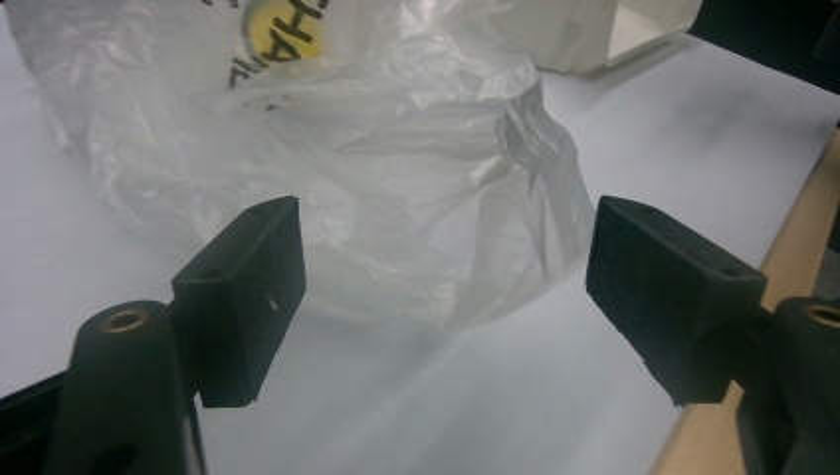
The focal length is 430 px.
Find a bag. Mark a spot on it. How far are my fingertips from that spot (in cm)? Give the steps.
Where the fingertips would meet: pixel (439, 219), depth ~ 10.8 cm
Bag: pixel (397, 198), depth ~ 24.1 cm
Ahead = object depth - fingertip depth = 24.1 - 10.8 = 13.3 cm
Right of the fingertips ~ -1.8 cm
Down from the fingertips ~ -1.7 cm
Distance = sqrt(ahead**2 + right**2 + down**2) = sqrt(13.3**2 + (-1.8)**2 + (-1.7)**2) = 13.5 cm
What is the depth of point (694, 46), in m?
0.555
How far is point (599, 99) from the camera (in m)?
0.401
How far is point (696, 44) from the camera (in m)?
0.560
